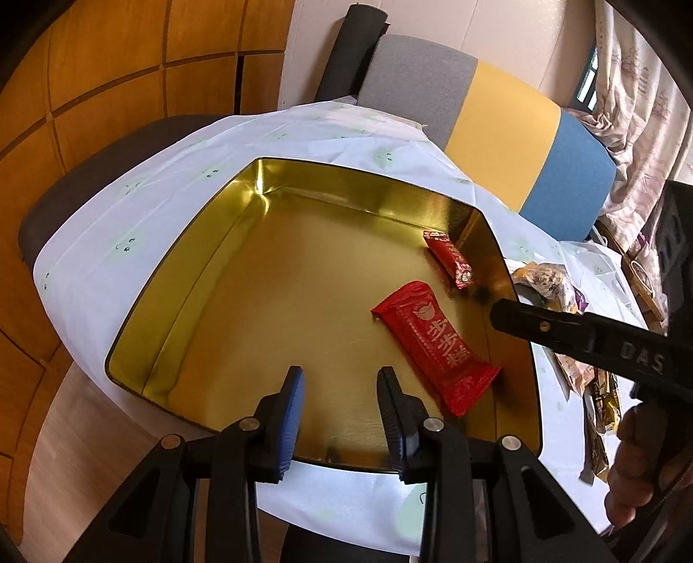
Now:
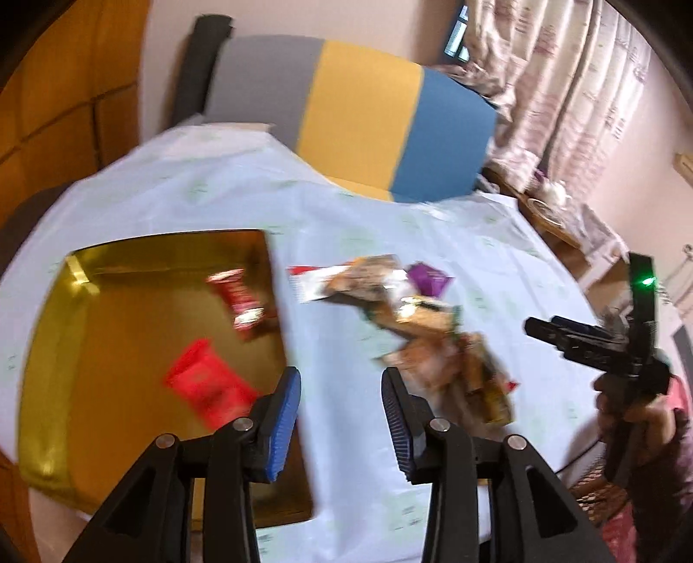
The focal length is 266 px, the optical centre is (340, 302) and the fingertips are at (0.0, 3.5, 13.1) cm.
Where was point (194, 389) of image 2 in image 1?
[417, 325]
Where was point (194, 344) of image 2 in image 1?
[411, 282]
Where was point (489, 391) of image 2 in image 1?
[610, 399]
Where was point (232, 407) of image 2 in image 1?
[453, 351]
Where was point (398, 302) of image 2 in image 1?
[567, 305]
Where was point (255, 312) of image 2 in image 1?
[469, 275]
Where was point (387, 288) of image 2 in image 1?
[562, 290]
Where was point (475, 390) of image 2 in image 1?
[604, 395]
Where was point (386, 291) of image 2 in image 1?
[561, 292]
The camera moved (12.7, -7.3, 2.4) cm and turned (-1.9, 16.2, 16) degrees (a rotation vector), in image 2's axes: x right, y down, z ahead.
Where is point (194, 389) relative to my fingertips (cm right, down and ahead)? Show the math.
Same point in image 1: (417, 325)
Lens distortion: too large to triangulate
Depth by eye ≈ 19.1 cm
Right of the camera ≈ -12.3 cm
Down from the camera ≈ 7.3 cm
From the fingertips = (right, down, depth) − fingertips = (-12.3, 7.3, 19.1) − (0.0, 3.5, 13.1) = (-12.3, 3.8, 6.0) cm
Is that point where the fingertips would close? no
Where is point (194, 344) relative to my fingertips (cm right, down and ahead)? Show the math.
Same point in image 1: (411, 282)
Lens distortion: too large to triangulate
Depth by eye ≈ 21.5 cm
Right of the camera ≈ -13.3 cm
Down from the camera ≈ 3.9 cm
From the fingertips = (right, down, depth) − fingertips = (-13.3, 3.9, 21.5) − (0.0, 3.5, 13.1) = (-13.3, 0.4, 8.4) cm
Is that point where the fingertips would close? no
